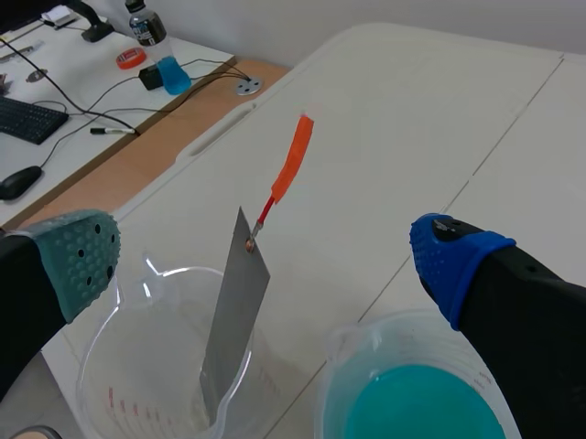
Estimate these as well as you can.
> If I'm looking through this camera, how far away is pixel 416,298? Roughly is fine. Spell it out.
twenty-six centimetres
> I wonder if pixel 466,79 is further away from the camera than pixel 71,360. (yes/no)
yes
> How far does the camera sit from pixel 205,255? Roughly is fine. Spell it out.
thirty-two centimetres
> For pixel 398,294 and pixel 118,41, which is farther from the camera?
pixel 118,41
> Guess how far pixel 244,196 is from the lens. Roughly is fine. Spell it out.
thirty-five centimetres
